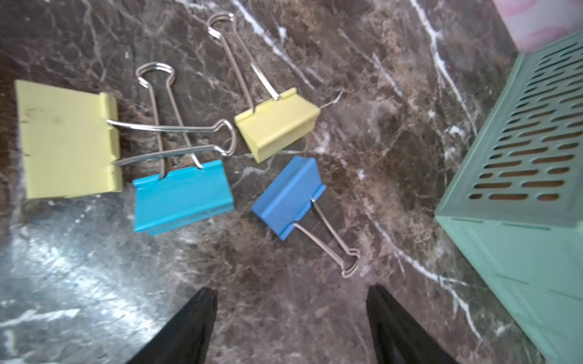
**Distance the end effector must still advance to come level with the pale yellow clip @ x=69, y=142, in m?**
Approximately 0.035 m.

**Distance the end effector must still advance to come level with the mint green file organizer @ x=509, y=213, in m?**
Approximately 0.067 m.

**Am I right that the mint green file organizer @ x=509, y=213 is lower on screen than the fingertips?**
No.

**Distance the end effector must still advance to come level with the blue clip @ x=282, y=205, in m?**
Approximately 0.052 m.

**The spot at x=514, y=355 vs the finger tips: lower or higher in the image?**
Lower.

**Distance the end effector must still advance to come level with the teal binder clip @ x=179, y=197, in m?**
Approximately 0.038 m.

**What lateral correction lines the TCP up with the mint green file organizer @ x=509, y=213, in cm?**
Right 16.5 cm.

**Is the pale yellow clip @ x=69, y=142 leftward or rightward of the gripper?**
Left.

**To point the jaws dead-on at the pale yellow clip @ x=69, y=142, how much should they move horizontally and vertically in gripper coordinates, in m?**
Left 0.110 m, up 0.060 m.

